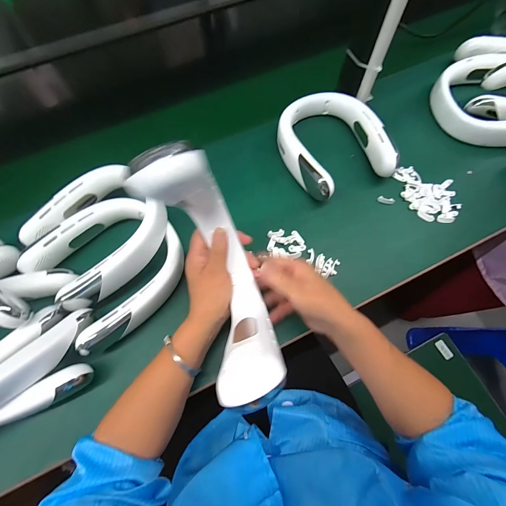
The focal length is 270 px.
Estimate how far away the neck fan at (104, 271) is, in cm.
40.5
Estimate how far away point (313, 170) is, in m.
0.46
